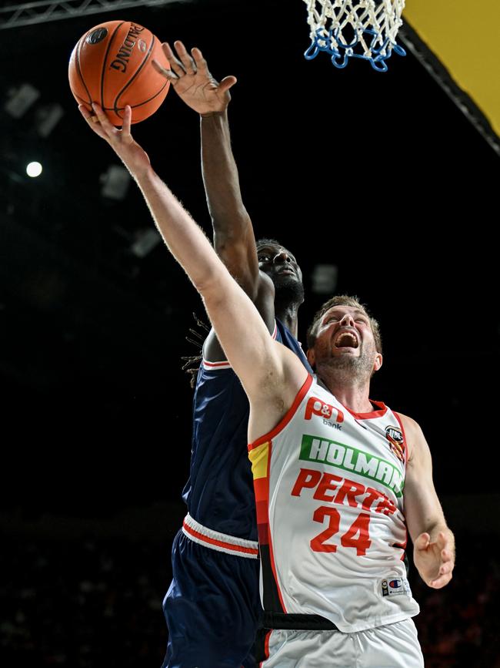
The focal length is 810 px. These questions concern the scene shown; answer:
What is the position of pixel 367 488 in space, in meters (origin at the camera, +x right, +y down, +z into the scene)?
(0.37, 0.49, 2.58)

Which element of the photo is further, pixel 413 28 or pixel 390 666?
pixel 413 28

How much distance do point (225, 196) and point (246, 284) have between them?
1.11 ft

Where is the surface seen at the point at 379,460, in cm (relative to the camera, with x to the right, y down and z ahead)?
(43, 41, 265)

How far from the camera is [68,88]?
9195mm

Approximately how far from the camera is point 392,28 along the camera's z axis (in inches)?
142

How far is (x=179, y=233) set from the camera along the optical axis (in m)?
2.21

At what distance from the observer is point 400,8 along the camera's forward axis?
358cm

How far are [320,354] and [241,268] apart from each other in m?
0.44

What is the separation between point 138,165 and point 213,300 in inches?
16.8

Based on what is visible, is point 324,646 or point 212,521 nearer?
point 324,646

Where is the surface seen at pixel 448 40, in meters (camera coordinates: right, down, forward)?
(1.01, -1.49, 4.11)

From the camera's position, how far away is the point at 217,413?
3168mm

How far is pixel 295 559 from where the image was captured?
245 cm

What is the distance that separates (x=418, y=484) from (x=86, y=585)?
886 centimetres

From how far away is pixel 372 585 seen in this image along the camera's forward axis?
248 centimetres

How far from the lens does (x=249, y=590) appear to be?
3.04 metres

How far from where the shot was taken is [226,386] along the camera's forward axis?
3150mm

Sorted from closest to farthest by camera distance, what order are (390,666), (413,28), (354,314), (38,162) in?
(390,666)
(354,314)
(413,28)
(38,162)

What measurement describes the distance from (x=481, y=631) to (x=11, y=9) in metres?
7.60

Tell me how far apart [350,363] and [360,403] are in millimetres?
159

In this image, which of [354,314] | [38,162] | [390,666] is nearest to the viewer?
[390,666]
